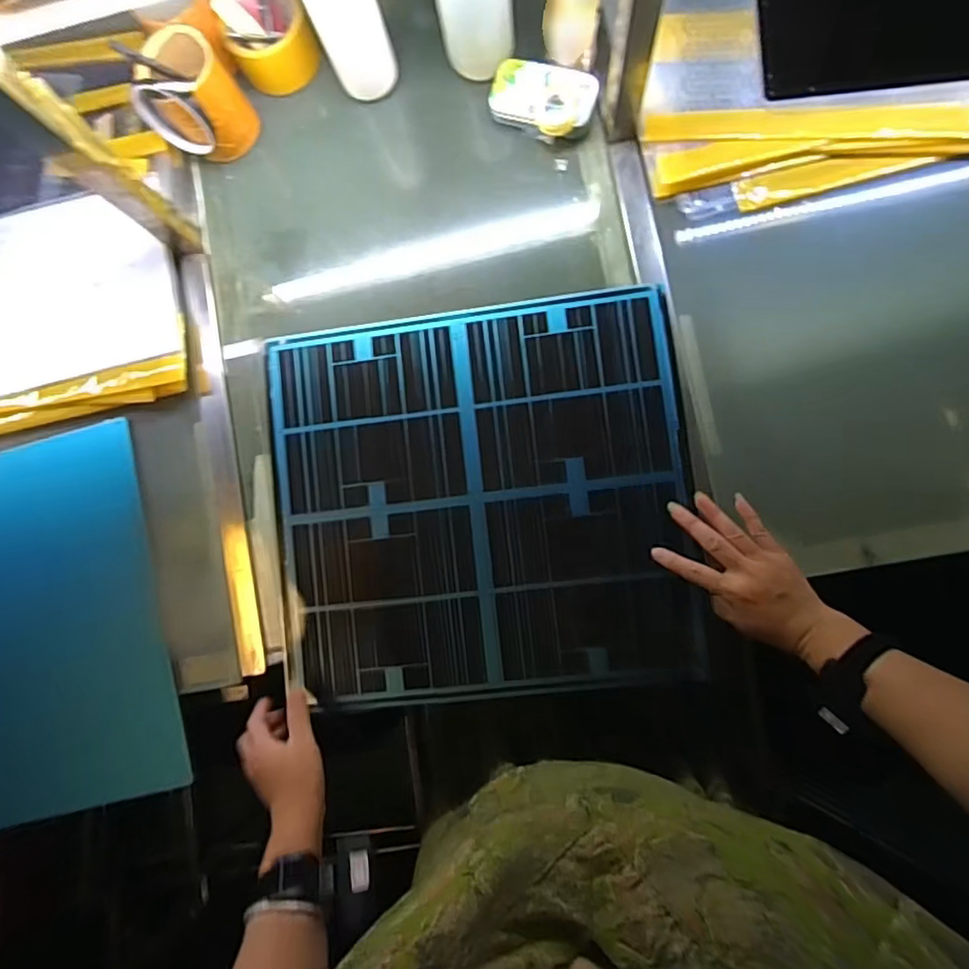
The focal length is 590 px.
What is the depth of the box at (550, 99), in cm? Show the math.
Edge pixels: (489, 89), (594, 112)
True size ≈ 12.2 cm
Size in the image = √((594 − 489)² + (112 − 89)²) = 107 px
Distance from the camera = focal length × true size ÷ size in the image = 590 × 12.2 ÷ 107 = 67.3 cm
